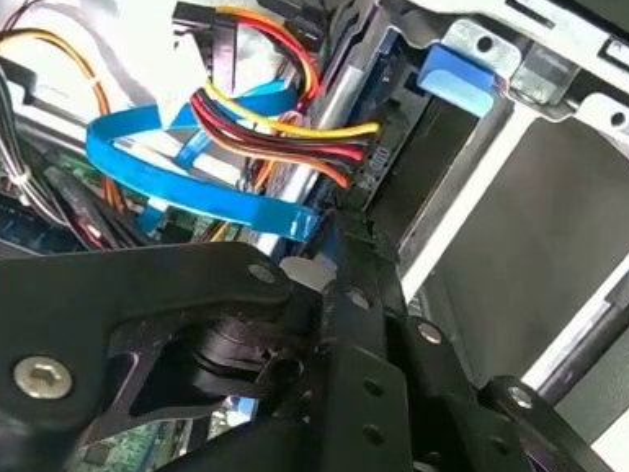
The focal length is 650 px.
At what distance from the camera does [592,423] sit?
0.171 metres

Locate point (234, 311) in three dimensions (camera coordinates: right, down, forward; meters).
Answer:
(-0.013, 0.012, 0.103)

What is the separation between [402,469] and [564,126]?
20.9 centimetres

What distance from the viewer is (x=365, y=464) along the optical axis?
0.074 m

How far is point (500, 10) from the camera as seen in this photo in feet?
0.422

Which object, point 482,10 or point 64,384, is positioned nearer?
point 64,384

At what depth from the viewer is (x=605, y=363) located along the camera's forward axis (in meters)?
0.161

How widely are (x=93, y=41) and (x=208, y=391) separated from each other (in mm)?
234

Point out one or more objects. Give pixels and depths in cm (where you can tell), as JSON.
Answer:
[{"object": "blue flat disk wire", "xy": [208, 198]}, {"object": "black connector", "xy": [371, 147], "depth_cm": 15.2}]

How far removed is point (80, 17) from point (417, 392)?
250 mm

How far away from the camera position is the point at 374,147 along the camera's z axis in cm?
15.2

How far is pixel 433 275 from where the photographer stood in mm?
321

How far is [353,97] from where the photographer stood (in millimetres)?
158

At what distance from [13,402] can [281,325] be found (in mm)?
53

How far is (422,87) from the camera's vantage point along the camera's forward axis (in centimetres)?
14.5

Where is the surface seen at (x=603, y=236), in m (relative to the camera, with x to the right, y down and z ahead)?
(0.083, 0.000, 0.187)

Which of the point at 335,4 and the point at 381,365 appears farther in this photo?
the point at 335,4

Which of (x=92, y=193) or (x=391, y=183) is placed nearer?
(x=391, y=183)
